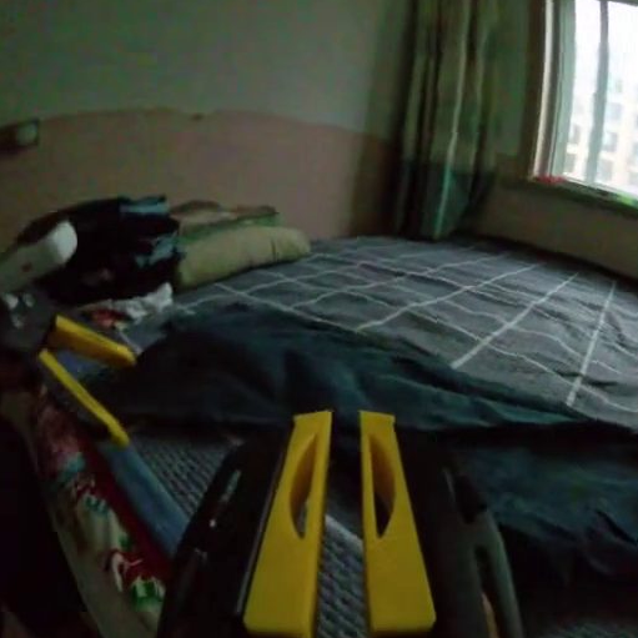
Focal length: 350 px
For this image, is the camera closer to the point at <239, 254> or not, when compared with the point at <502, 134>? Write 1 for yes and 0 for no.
1

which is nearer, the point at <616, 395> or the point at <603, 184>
Weighing the point at <616, 395> against the point at <603, 184> for camera distance, the nearer is the point at <616, 395>.

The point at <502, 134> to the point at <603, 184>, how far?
The distance of the point at <502, 134> from the point at <603, 184> is about 1.01 m.

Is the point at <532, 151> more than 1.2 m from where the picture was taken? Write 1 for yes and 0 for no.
1

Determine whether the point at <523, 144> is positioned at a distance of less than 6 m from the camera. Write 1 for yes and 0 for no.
1

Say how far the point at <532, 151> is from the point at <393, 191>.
The segment joining the point at <532, 151> and the point at <393, 191> has a length of 1.28 m.

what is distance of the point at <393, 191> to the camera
In this image, the depth of the point at <393, 191> is roughly 3.11 m.

